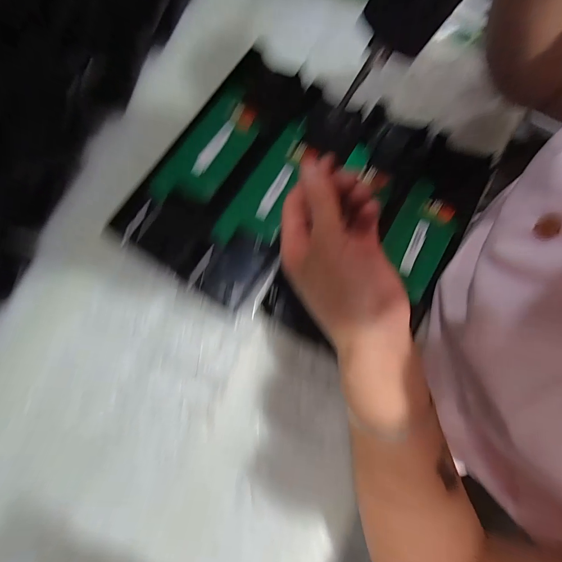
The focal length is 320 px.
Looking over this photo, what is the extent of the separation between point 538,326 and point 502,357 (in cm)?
2.6

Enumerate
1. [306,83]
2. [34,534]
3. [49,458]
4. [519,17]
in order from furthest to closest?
[306,83] → [49,458] → [34,534] → [519,17]

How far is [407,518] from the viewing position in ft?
0.644

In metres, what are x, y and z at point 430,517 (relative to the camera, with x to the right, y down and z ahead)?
(0.090, 0.142, 0.194)

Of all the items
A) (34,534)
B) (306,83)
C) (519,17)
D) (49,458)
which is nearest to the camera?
(519,17)

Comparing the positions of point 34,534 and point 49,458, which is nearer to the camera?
point 34,534

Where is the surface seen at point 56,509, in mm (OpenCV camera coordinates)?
(-173, 176, 249)

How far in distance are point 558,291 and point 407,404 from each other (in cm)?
9.8

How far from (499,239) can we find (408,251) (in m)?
0.106

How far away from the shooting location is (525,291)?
0.569 ft

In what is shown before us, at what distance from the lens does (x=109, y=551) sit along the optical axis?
9.81 inches

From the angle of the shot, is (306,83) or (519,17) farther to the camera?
(306,83)

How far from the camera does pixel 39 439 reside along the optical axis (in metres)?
0.271

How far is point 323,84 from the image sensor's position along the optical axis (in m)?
0.333

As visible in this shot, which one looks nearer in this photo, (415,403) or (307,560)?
(415,403)

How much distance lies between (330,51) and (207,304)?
0.324 meters

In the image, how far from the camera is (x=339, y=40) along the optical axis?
0.367 meters

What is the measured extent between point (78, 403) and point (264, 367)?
6.58 inches

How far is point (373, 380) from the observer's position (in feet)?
0.641

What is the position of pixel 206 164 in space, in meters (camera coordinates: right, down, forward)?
(-0.072, -0.113, 0.314)

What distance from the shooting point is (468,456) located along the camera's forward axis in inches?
10.83

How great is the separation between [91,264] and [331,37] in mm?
356

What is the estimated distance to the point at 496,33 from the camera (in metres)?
0.193
